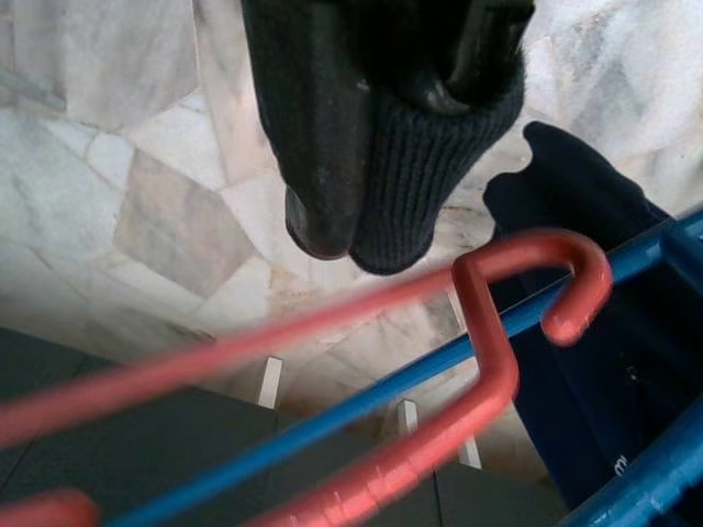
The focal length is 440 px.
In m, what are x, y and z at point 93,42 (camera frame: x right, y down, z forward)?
(-0.400, -0.351, 0.678)

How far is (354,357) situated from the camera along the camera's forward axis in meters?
1.090

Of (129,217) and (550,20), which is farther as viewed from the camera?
(129,217)

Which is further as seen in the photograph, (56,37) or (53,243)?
(53,243)

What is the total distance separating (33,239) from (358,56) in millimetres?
1050

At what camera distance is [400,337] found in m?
1.044

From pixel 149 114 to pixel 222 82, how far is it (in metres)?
0.143

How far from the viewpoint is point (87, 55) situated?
0.689 m

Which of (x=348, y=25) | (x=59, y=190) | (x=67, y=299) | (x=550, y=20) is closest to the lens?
(x=348, y=25)

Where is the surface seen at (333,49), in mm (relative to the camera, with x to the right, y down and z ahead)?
(-3, -35, 70)

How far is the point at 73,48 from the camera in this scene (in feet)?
2.243

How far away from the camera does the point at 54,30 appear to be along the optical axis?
0.669 meters

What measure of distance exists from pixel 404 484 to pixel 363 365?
39.32 inches

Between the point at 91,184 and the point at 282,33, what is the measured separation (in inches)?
35.47

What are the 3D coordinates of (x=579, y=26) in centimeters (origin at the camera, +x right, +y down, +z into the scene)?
(33.5, -35.6, 64.4)

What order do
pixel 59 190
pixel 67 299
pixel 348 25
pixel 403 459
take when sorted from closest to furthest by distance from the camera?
pixel 348 25
pixel 403 459
pixel 59 190
pixel 67 299

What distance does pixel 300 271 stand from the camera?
3.060ft

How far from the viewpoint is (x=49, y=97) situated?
2.392ft

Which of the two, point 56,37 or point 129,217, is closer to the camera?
point 56,37

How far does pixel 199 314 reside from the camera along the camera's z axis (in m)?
1.009

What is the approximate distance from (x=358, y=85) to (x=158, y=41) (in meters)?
0.742

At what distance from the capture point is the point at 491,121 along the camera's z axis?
7.8 centimetres

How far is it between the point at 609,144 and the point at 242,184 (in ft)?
2.135
